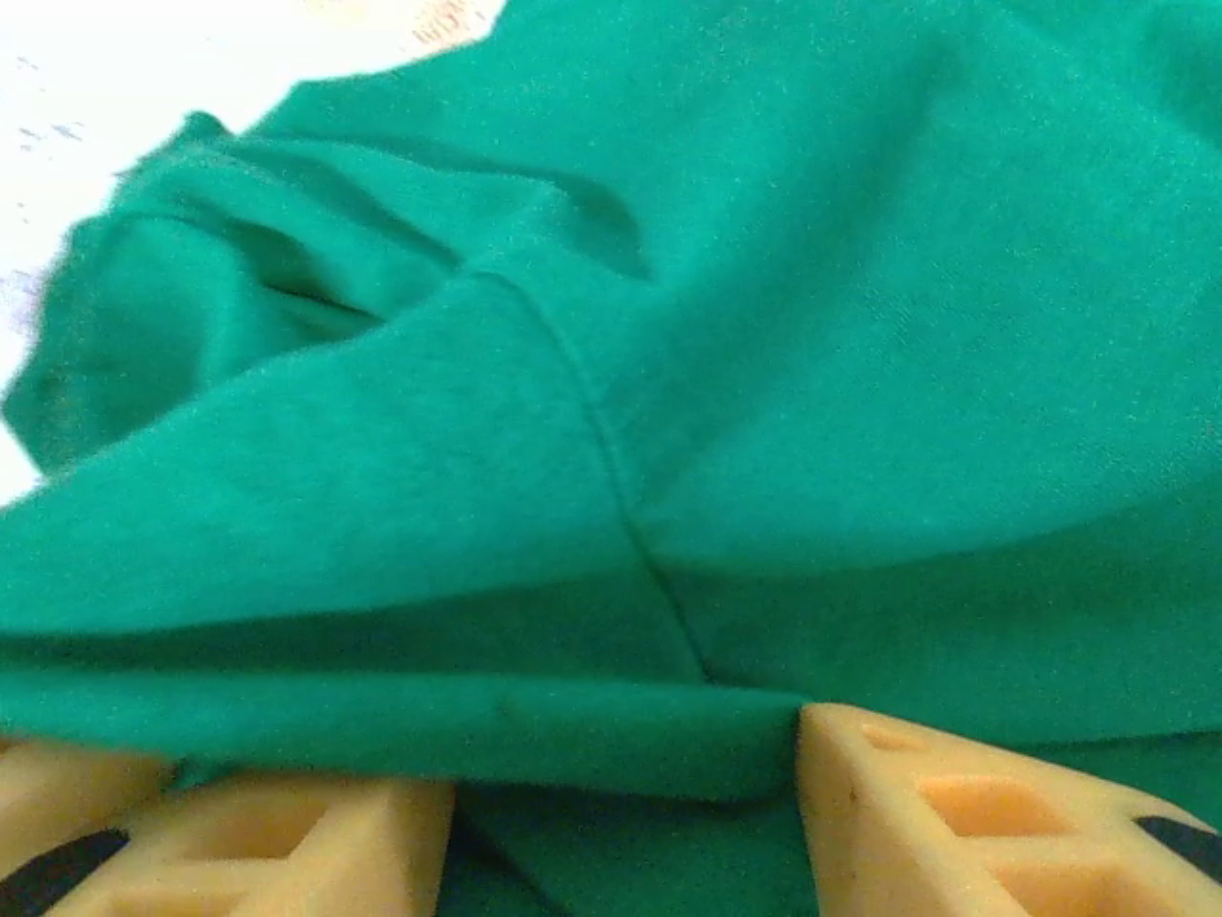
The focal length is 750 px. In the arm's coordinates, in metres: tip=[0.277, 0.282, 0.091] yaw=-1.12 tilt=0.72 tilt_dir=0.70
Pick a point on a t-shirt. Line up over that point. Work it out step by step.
T-shirt: at (575, 726)
Where the gripper would land: (626, 742)
Error right in the picture ≈ -0.001 m
Error up in the picture ≈ 0.004 m
Picture right, in the arm's axes = (cos(yaw), sin(yaw)) = (cos(-1.12), sin(-1.12)) = (0.436, -0.900)
Picture up, in the arm's axes = (-sin(yaw), cos(yaw)) = (0.900, 0.436)
Move = error right * picture right + error up * picture up = -0.001 * (0.436, -0.900) + 0.004 * (0.900, 0.436) = (0.003, 0.003) m
New position = tip + move = (0.277, 0.282) + (0.003, 0.003) = (0.280, 0.285) m
Distance to move = sqrt(0.003^2 + 0.003^2) = 0.004 m
Lined up before the move (within 0.02 m)? 0.004 < 0.02, so yes
